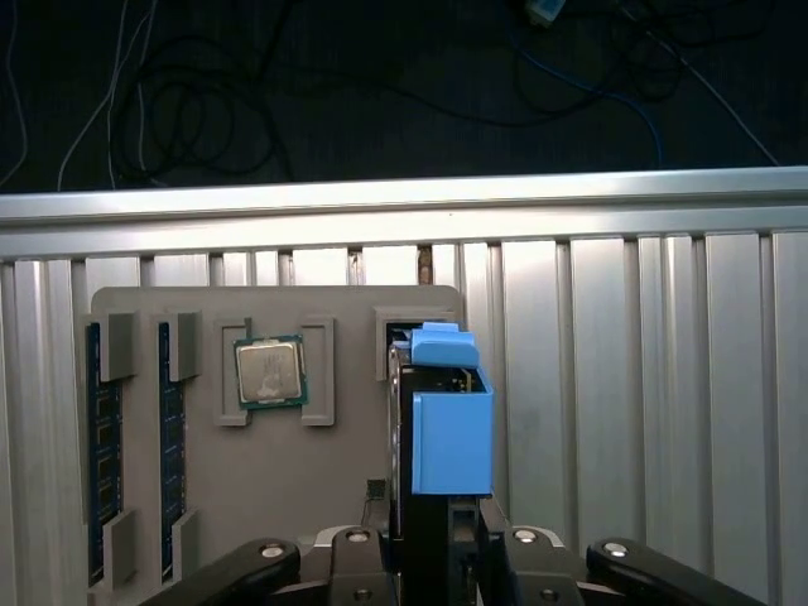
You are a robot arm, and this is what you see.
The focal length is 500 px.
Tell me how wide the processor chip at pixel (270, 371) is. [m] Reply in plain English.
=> From the image, the width of the processor chip at pixel (270, 371) is estimated at 0.035 meters.
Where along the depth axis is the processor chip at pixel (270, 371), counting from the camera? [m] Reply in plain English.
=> The processor chip at pixel (270, 371) appears at a camera distance of 0.266 meters.
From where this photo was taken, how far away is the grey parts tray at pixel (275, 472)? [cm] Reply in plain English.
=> Seen from the camera, the grey parts tray at pixel (275, 472) lies at a depth of 27.8 centimeters.
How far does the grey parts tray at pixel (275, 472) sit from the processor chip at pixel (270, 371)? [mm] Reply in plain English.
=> A straight line from the processor chip at pixel (270, 371) to the grey parts tray at pixel (275, 472) would be 59 millimeters long.
